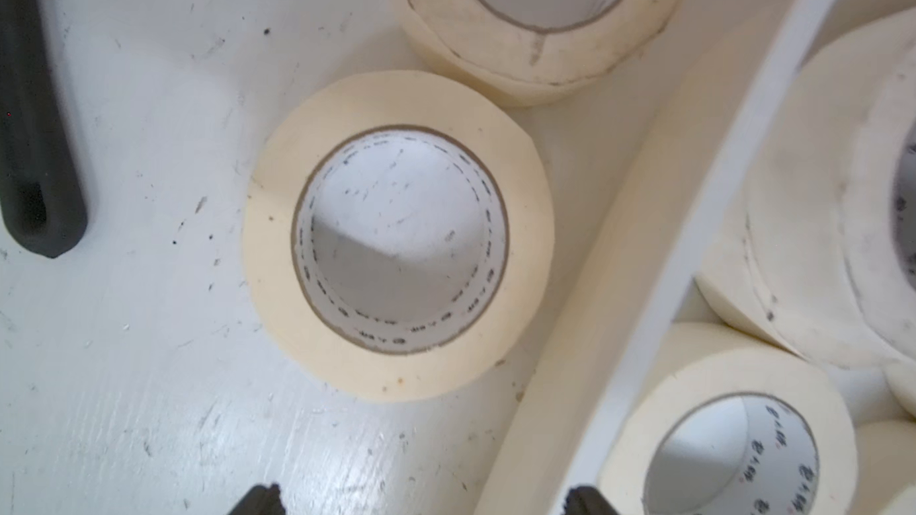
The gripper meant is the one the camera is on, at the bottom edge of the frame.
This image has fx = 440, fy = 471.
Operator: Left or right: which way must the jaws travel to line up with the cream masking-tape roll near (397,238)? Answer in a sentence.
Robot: Measured against the claw, the cream masking-tape roll near (397,238) lies left.
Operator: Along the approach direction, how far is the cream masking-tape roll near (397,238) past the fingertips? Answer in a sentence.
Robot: The gripper's remaining advance to be level with the cream masking-tape roll near (397,238) is 0.120 metres.
